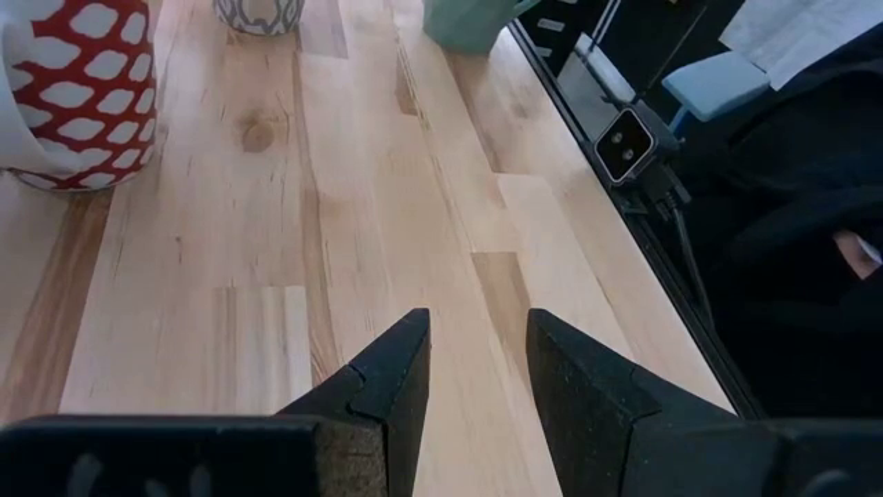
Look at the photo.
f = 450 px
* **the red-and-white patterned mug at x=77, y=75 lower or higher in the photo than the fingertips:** higher
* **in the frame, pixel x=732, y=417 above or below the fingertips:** below
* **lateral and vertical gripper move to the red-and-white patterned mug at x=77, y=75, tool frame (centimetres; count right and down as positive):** -14.7, -6.1
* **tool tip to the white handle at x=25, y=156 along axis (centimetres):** 5.9
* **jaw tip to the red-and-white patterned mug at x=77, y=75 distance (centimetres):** 17.8
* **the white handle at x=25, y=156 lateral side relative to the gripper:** left
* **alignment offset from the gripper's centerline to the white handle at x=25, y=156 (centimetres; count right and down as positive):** -15.6, -3.4
